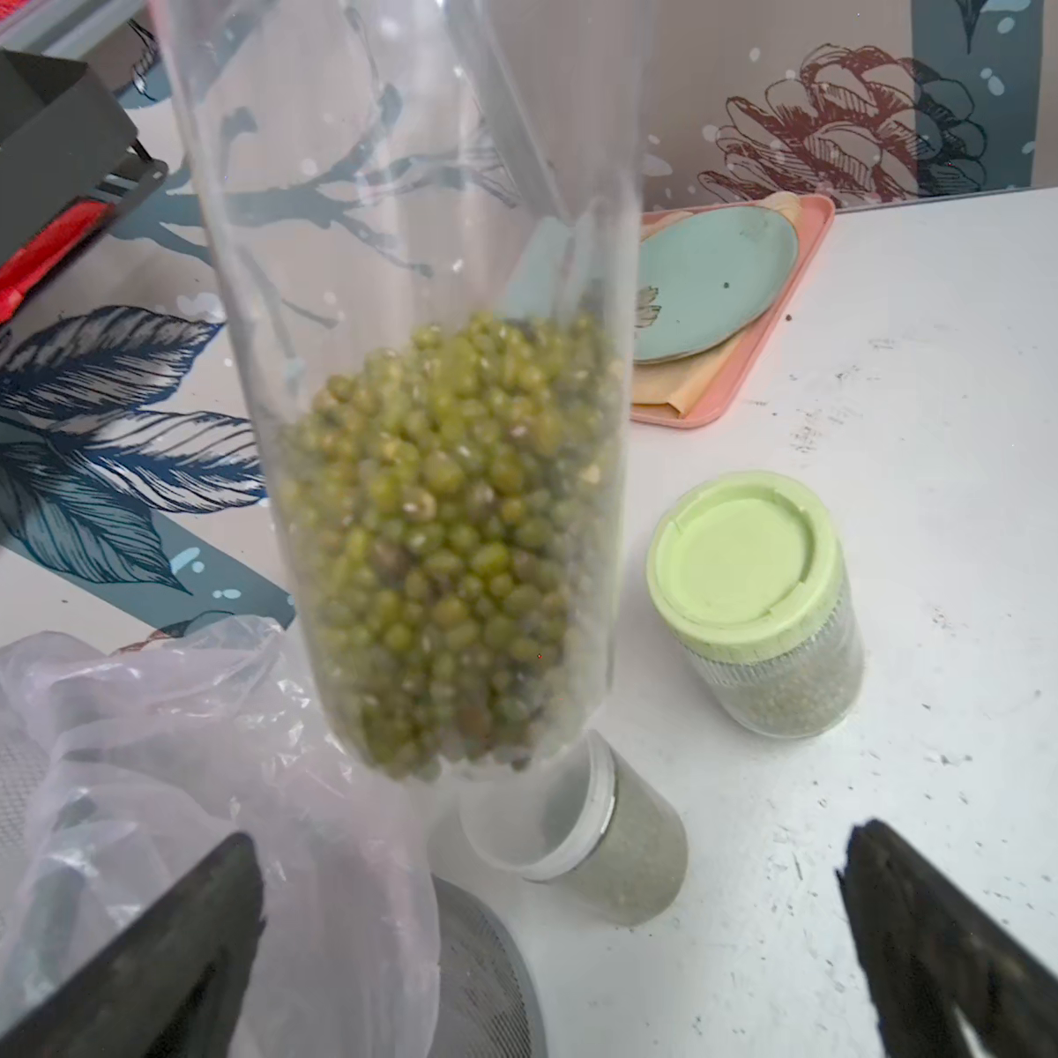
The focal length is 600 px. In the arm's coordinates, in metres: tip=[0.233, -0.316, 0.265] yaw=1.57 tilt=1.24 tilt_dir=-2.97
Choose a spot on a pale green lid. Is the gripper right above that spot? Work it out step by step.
Pale green lid: pixel (756, 603)
Where the gripper would land: (814, 1001)
Error right in the image: about 0.031 m (measured in the arm's xy plane; from this camera angle, the point appears left of the landing spot)
Error up in the image: about 0.108 m
Image right, in the arm's axes = (cos(yaw), sin(yaw)) = (cos(1.57), sin(1.57)) = (0.001, 1.000)
Image up, in the arm's axes = (-sin(yaw), cos(yaw)) = (-1.000, 0.001)
Move = error right * image right + error up * image up = 0.031 * (0.001, 1.000) + 0.108 * (-1.000, 0.001) = (-0.108, 0.031) m
Goal = tip + move = (0.233, -0.316) + (-0.108, 0.031) = (0.125, -0.285) m
Distance to move = sqrt((-0.108)^2 + 0.031^2) = 0.112 m
Lined up (within 0.02 m)? 0.112 >= 0.02, so no
